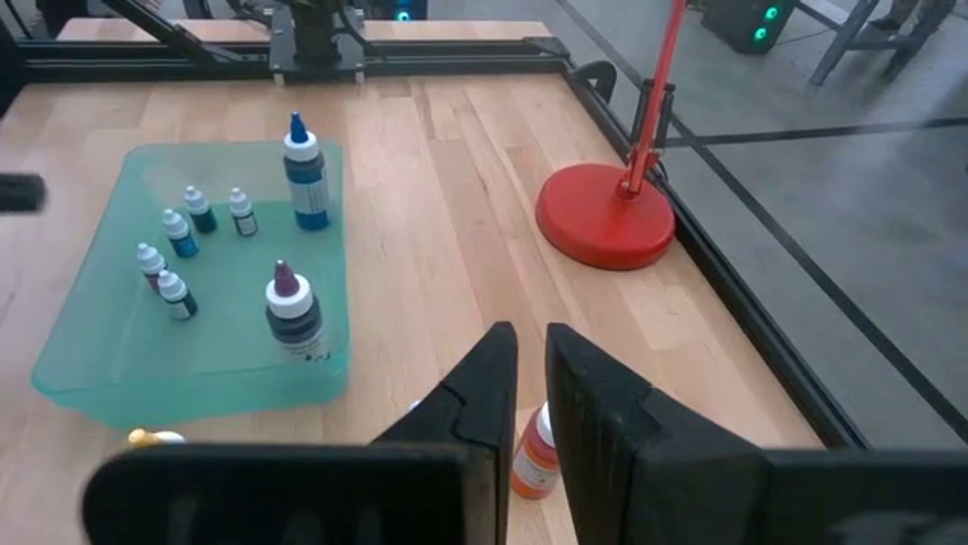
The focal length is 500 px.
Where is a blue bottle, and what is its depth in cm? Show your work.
Position in the image: (304, 156)
Edge pixels: (286, 174), (325, 168)
Size in pixels = sqrt((325 - 286)**2 + (174 - 168)**2) = 39 px
Physical size ~ 3.4 cm
Depth = focal length * physical size / size in pixels = 500 * 3.4 / 39 = 43.6 cm
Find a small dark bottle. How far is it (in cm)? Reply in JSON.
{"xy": [183, 308], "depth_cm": 39.3}
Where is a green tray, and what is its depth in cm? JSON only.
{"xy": [136, 345], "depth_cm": 37.9}
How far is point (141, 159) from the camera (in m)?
0.435
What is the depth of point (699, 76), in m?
3.069
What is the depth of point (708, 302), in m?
0.478
